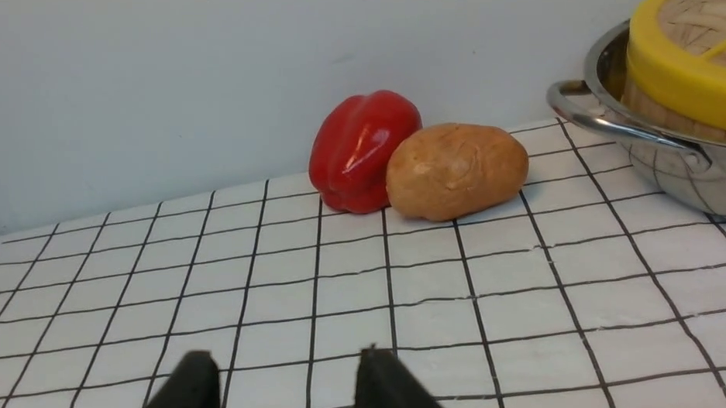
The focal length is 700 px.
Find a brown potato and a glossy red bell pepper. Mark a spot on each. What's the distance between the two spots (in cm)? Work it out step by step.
Brown potato: at (456, 169), depth ≈ 44.2 cm
Glossy red bell pepper: at (373, 121), depth ≈ 48.5 cm
Offset across the image ≈ 5.9 cm
Depth offset = 48.5 − 44.2 = 4.3 cm
Total distance = √(offset across the image² + depth offset²) = √(5.9² + 4.3²) = 7.3 cm
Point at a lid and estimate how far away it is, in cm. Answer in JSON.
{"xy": [697, 22], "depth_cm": 40.7}
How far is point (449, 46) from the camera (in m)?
0.54
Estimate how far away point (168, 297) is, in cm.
47.6
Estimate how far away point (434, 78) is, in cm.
55.5
